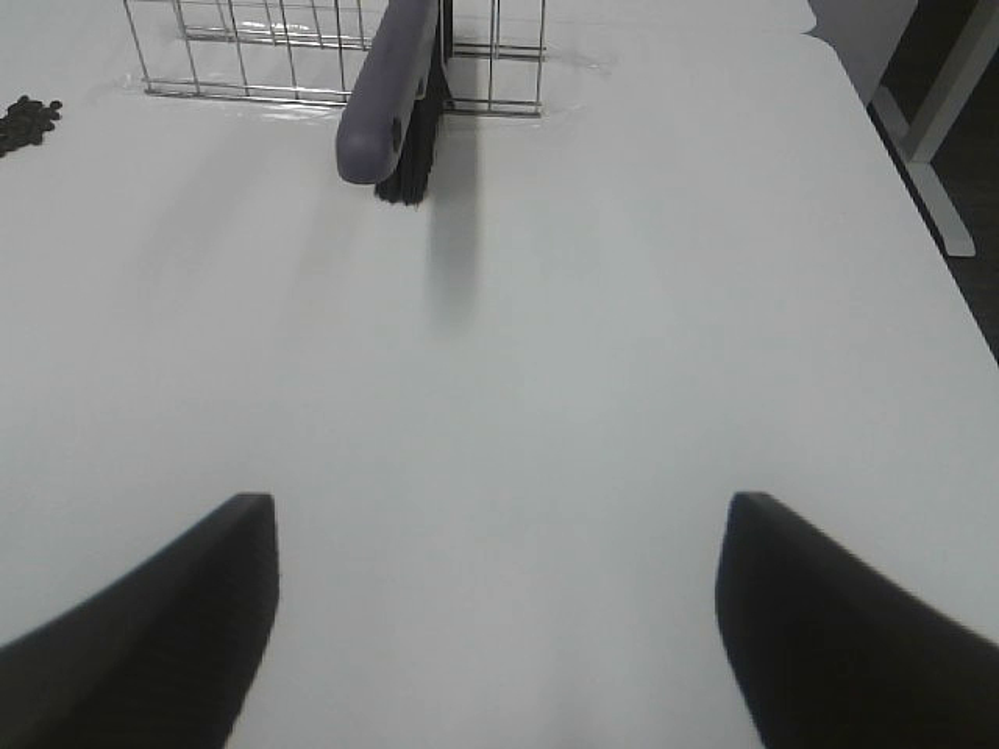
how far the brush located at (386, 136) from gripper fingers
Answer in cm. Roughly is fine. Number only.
28
